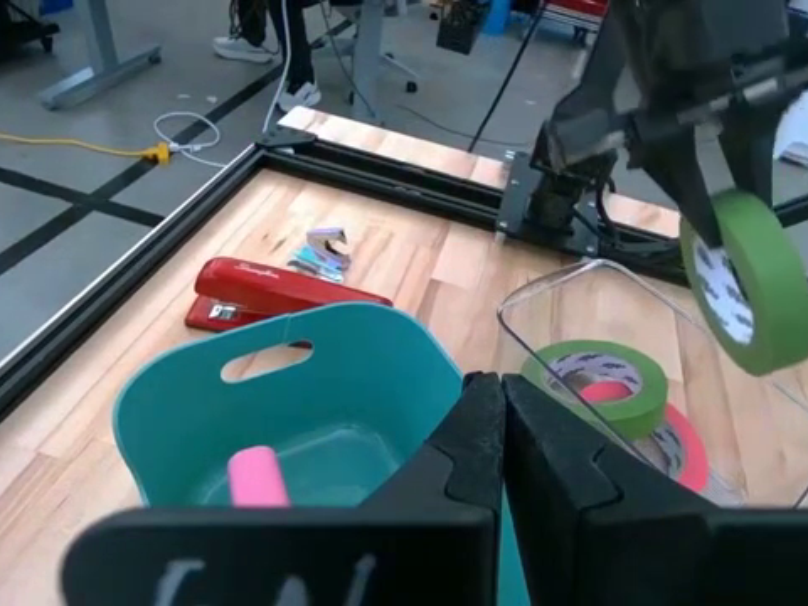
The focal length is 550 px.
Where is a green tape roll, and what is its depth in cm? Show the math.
Pixel: (754, 300)
Edges: (712, 201), (788, 364)
Apparent size = √((788 − 712)² + (364 − 201)²) = 180 px
True size ≈ 10.5 cm
Depth = focal length × true size / apparent size = 550 × 10.5 / 180 = 32.1 cm
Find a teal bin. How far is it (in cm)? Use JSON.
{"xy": [345, 409], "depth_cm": 41.1}
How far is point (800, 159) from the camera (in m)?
3.324
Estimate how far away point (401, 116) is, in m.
2.794
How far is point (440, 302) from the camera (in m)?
0.566
